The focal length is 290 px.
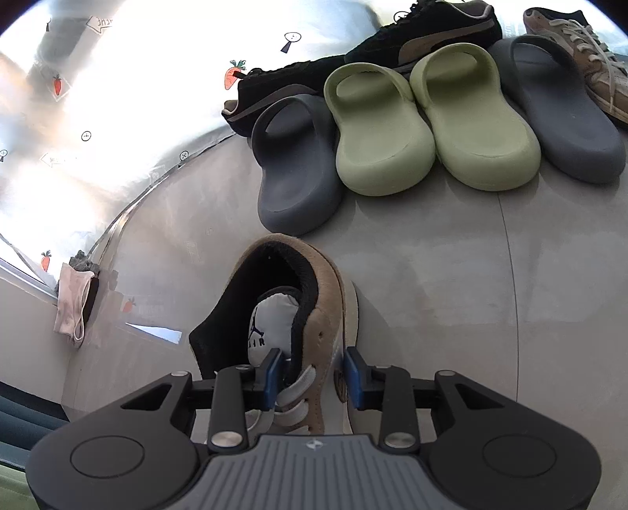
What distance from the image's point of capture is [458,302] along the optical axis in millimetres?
191

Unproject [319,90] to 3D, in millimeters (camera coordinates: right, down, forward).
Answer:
(10, -298, 378)

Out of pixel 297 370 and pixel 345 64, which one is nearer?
pixel 297 370

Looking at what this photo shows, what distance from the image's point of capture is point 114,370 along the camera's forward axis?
40.4 cm

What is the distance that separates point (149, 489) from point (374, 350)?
0.187 m

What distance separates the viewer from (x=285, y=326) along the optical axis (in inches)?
5.73

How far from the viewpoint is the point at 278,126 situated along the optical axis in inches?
13.17

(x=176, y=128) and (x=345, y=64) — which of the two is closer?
(x=345, y=64)

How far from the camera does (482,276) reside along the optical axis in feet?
0.617

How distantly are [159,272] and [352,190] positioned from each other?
0.337 meters

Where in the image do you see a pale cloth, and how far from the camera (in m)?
(72, 306), 0.584 m

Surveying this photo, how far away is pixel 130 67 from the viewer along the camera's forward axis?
0.393 metres

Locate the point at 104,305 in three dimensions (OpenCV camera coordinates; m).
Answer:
(-0.478, 0.047, 0.553)

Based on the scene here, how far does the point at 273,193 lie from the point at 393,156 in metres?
0.134

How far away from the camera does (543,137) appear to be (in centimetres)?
17.2

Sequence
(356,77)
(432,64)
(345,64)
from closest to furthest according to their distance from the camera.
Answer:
(432,64), (356,77), (345,64)

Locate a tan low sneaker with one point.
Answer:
[580, 42]

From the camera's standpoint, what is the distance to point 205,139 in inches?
23.15

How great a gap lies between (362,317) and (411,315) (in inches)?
1.52
